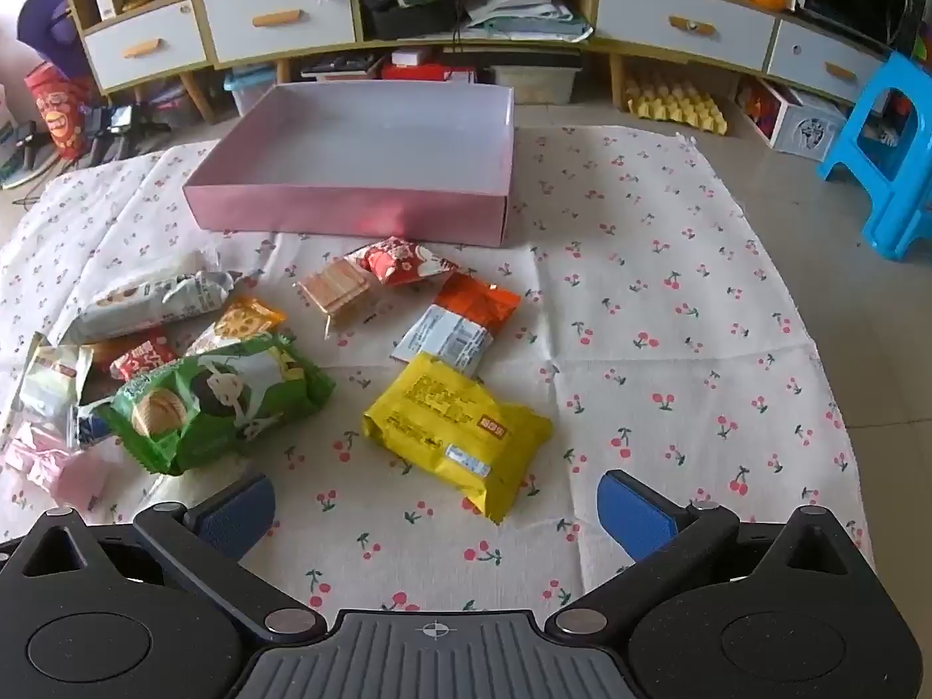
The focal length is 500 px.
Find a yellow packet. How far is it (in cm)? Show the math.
Location: (434, 418)
Edge pixels: (389, 385), (526, 473)
Span in pixels = √((526 - 389)² + (473 - 385)²) = 163 px
Physical span ≈ 8.5 cm
Depth = focal length × physical span / span in pixels = 500 × 8.5 / 163 = 26.1 cm
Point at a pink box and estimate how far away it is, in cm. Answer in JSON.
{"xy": [415, 160], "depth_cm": 42.8}
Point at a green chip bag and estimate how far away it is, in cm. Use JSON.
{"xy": [194, 409], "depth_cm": 21.6}
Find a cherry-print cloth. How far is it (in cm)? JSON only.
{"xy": [666, 352], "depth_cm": 29.4}
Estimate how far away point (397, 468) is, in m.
0.257
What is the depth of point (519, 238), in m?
0.360
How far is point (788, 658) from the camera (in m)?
0.040
